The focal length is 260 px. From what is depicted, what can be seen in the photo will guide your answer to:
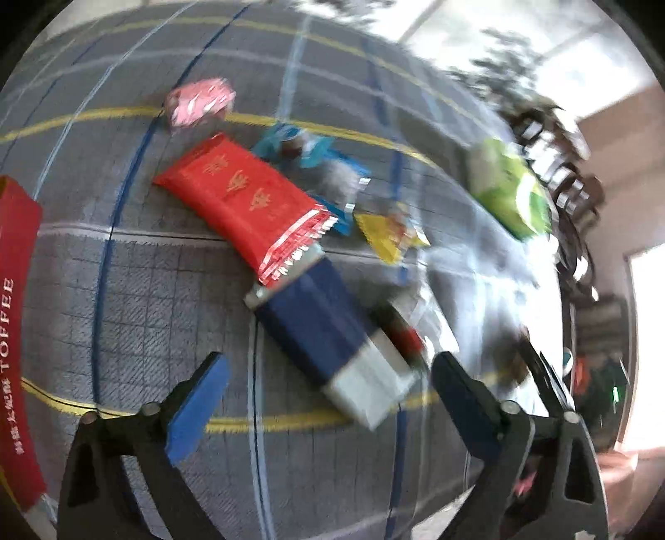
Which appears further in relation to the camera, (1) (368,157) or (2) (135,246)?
(1) (368,157)

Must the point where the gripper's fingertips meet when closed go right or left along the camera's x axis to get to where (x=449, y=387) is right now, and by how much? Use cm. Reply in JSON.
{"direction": "right", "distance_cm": 4.5}

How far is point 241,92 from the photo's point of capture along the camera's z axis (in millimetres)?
168

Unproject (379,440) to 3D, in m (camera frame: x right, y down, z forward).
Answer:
(0.035, 0.116, 0.160)

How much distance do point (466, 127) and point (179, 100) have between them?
1.340 ft

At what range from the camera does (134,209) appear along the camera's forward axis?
0.123m

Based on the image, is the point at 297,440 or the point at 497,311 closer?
the point at 297,440

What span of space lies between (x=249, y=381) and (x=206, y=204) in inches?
4.17

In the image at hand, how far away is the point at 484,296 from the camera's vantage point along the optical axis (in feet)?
0.773

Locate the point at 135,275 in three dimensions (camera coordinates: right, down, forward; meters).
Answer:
(-0.115, -0.004, 0.118)

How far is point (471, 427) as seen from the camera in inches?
2.64

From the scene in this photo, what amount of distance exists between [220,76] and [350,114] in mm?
134

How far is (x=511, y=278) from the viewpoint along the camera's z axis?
10.56 inches

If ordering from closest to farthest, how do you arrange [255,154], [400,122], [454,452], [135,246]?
[135,246] < [255,154] < [454,452] < [400,122]

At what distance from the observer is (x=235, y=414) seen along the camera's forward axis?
0.128 m

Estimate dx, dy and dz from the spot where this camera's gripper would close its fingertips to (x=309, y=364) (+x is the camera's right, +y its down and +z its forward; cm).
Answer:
(-1.2, 1.1, 0.8)

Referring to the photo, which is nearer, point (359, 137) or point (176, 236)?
point (176, 236)

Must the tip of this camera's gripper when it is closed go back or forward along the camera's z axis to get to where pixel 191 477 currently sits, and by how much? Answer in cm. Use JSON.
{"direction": "back", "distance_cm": 2.6}

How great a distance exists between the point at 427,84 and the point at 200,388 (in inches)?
18.99

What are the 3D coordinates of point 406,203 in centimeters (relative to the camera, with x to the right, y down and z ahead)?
(6.6, -7.0, 21.1)

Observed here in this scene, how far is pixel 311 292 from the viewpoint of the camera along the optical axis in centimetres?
14.5

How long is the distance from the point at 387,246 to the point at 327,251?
41mm

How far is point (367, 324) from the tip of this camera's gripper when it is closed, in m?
0.035

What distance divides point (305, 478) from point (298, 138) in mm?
229

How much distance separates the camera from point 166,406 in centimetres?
6.2

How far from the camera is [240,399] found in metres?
0.131

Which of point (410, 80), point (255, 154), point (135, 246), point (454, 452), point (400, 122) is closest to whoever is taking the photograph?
point (135, 246)
